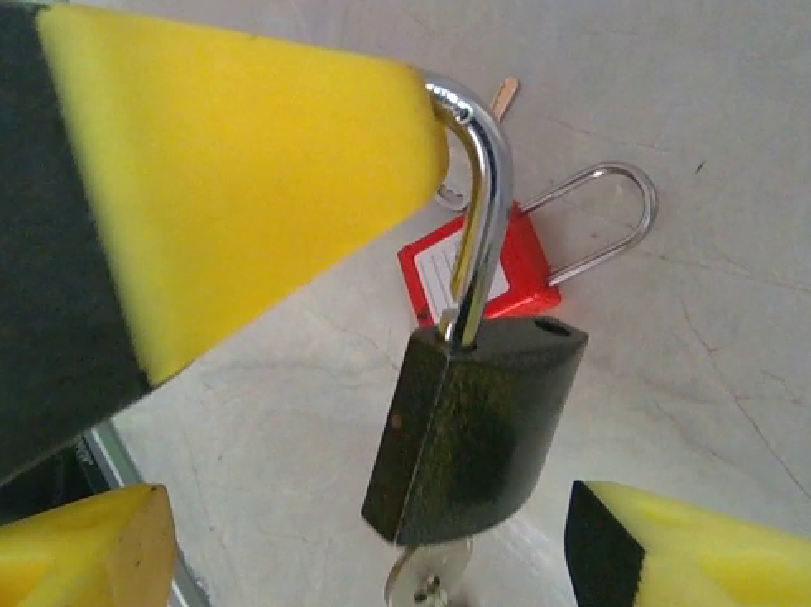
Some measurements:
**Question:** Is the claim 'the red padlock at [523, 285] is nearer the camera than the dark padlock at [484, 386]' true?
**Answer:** no

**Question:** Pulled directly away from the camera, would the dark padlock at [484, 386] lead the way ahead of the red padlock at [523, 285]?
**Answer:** no

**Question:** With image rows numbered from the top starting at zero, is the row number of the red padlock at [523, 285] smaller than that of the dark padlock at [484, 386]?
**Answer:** yes

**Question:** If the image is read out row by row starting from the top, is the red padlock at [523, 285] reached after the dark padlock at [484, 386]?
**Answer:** no

